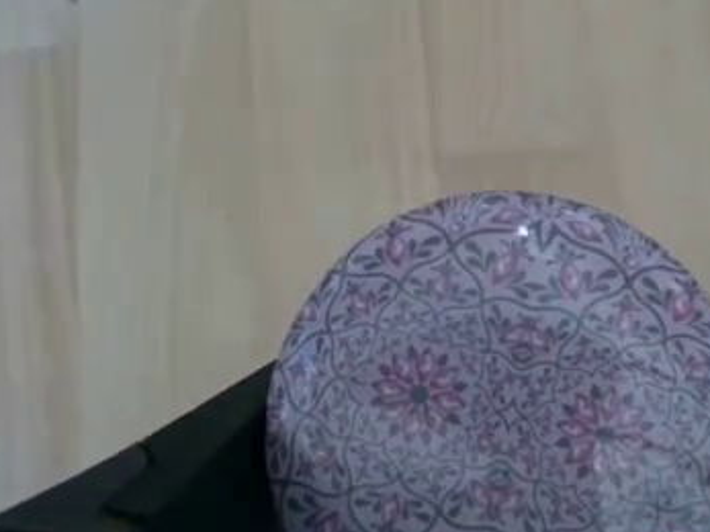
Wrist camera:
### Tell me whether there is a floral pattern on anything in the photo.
Yes, there is.

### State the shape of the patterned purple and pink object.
It is round.

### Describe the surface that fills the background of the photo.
It is a light, pale wood surface with visible grain.

### how far is the hand from the spot at (512, 414) at the finger tips
A rough figure will do.
31 mm

